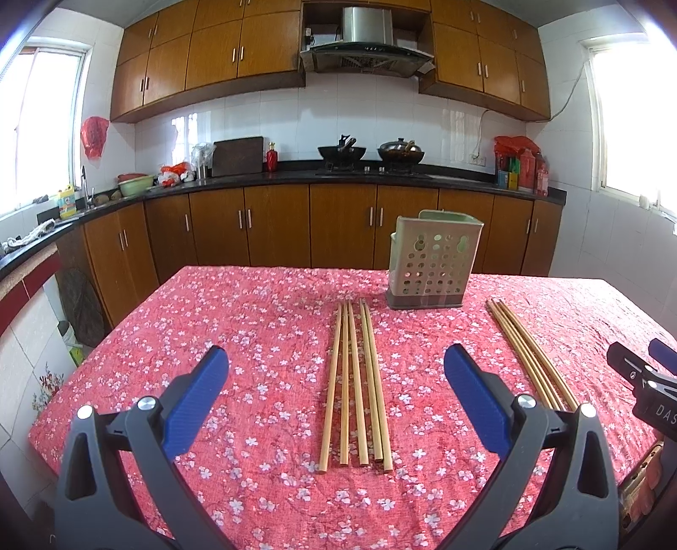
**Camera distance of the red floral tablecloth at pixel <254, 339>?**
0.318 m

**Camera distance of the point at <255, 467>?**
0.161 m

**Camera distance of the point at <275, 483>?**
0.149 m

